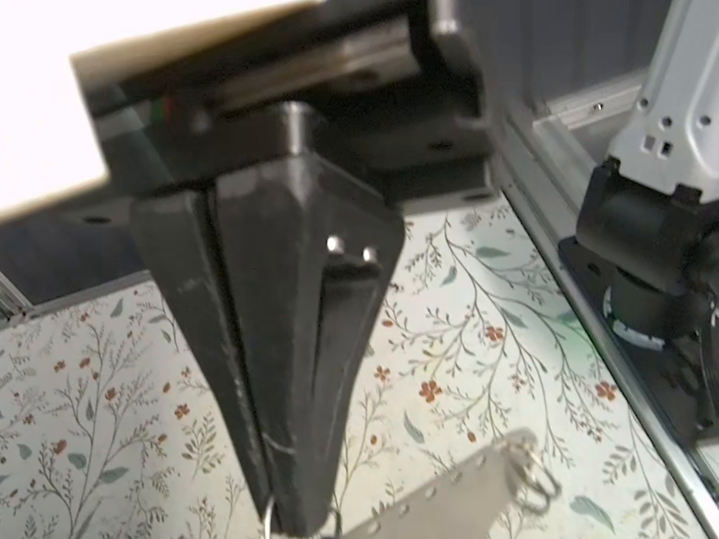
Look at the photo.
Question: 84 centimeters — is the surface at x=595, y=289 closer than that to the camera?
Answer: Yes

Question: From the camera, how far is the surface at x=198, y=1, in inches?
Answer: Approximately 2.8 inches

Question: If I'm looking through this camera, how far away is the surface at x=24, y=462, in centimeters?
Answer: Approximately 51.6 centimeters

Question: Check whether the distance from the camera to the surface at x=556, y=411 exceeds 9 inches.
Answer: Yes

